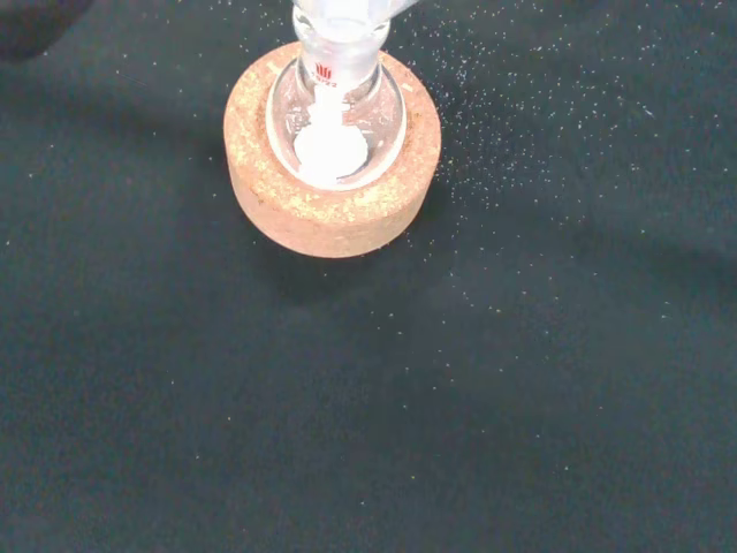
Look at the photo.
What is the distance between the camera and the spot at (217, 361)?
248 mm from the camera.
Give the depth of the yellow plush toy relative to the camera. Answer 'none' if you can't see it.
none
Where in the image do you see the round-bottom flask, and how far from the camera (in millimetres)? Answer 'none' if you can't see it.
(334, 110), 229 mm
is the spot at (412, 58) further away than 140 mm from cam
Yes
